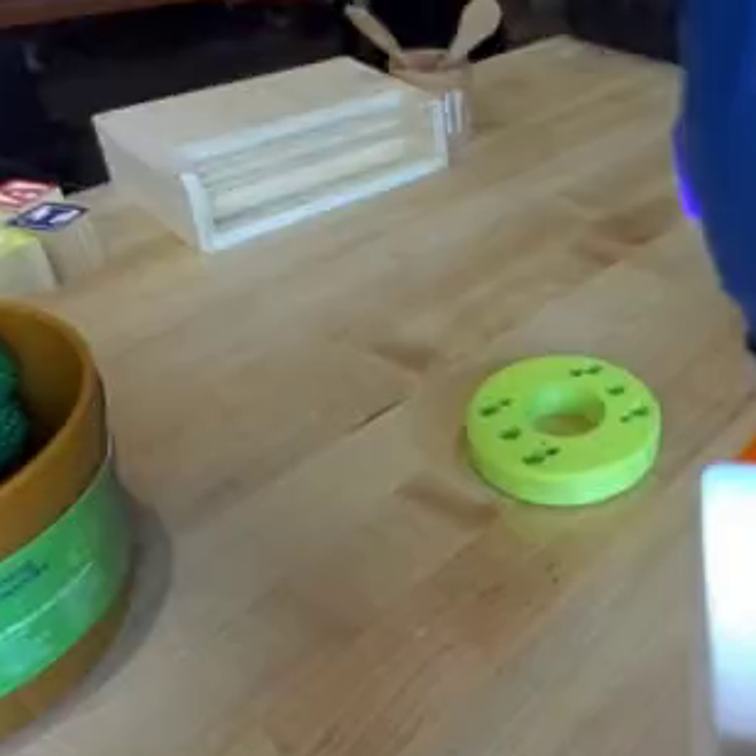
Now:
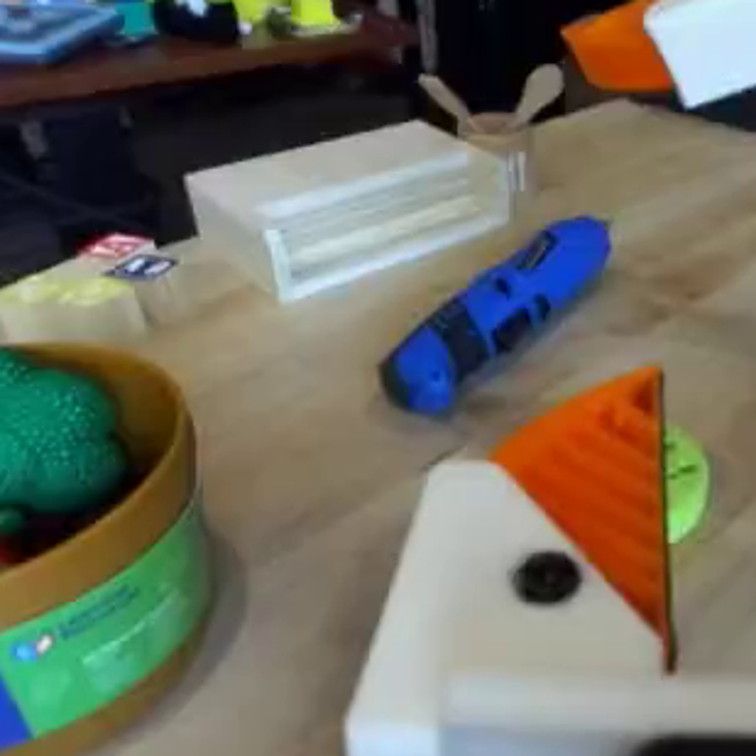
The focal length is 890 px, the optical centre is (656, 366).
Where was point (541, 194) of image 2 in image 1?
[479, 136]
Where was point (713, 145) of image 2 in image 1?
[658, 83]
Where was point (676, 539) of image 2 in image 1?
[625, 491]
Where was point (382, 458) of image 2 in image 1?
[316, 415]
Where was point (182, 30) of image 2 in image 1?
out of view
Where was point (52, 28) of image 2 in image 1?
out of view
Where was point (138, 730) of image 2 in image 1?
[57, 709]
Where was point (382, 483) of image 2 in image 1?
[316, 441]
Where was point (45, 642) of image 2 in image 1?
out of view
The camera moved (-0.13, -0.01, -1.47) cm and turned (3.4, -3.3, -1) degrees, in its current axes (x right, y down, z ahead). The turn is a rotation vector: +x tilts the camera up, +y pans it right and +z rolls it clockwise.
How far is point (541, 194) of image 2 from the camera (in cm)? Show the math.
In image 1: (479, 136)
Lens distortion: small
Corrected for the turn = (479, 136) rotated by (-3.4, 3.3, 1) degrees = (537, 191)
Shift in x = 537 - 541 = -4 px, too small to triangulate
Depth by eye ≈ 75.3 cm
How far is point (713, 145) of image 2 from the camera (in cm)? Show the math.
In image 1: (658, 83)
Lens distortion: small
Corrected for the turn = (658, 83) rotated by (-3.4, 3.3, 1) degrees = (713, 140)
Shift in y = 140 - 145 = -5 px, too small to triangulate
Depth by eye ≈ 88.6 cm
